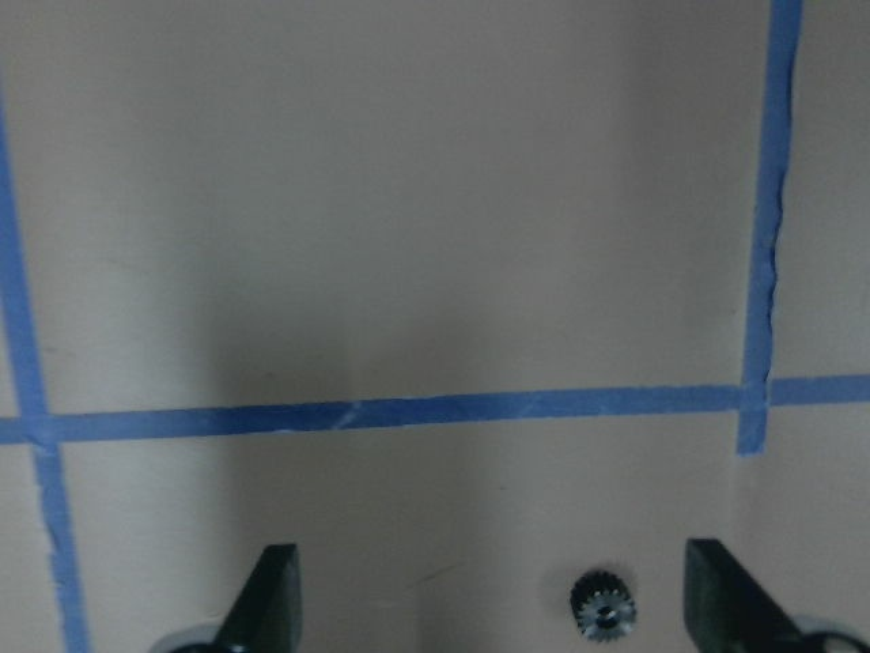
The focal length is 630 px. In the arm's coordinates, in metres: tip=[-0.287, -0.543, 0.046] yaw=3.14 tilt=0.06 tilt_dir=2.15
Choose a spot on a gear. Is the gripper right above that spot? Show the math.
Gear: at (602, 604)
Going straight down, the gripper lands at: (470, 466)
Offset right in the image ≈ 0.046 m
Offset up in the image ≈ -0.051 m
Image right, in the arm's axes = (cos(yaw), sin(yaw)) = (cos(3.14), sin(3.14)) = (-1.000, 0.002)
Image up, in the arm's axes = (-sin(yaw), cos(yaw)) = (-0.002, -1.000)
Move = offset right × image right + offset up × image up = 0.046 × (-1.000, 0.002) + (-0.051) × (-0.002, -1.000) = (-0.046, 0.051) m
Target = tip + move = (-0.287, -0.543) + (-0.046, 0.051) = (-0.333, -0.492) m
Length of the move = √((-0.046)² + 0.051²) = 0.069 m
Lined up (within 0.02 m)? 0.069 ≥ 0.02, so no
